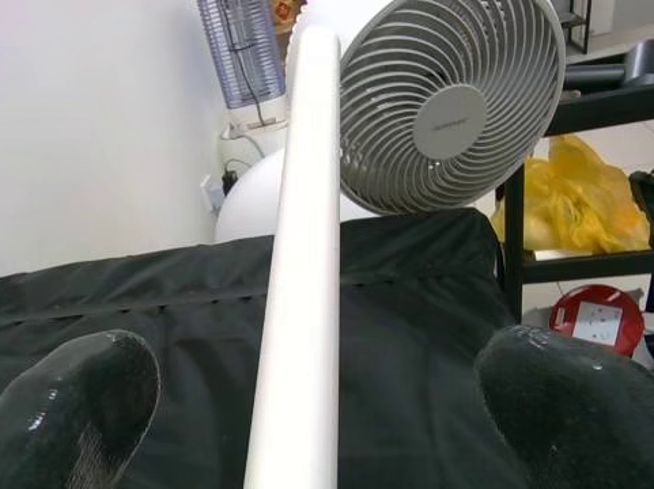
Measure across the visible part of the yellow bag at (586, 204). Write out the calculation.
True size ≈ 18.9 cm
Endpoints: (586, 250), (588, 145)
Size in pixels = √((588 − 586)² + (250 − 145)²) = 105 px
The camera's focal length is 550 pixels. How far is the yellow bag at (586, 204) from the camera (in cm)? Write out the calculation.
Depth = focal length × true size ÷ size in pixels = 550 × 18.9 ÷ 105 = 99.0 cm
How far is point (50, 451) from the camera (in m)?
0.064
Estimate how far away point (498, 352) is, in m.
0.097
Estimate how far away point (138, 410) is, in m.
0.095
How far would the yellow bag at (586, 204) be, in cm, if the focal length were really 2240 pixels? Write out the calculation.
Depth = focal length × true size ÷ size in pixels = 2240 × 18.9 ÷ 105 = 403.2 cm
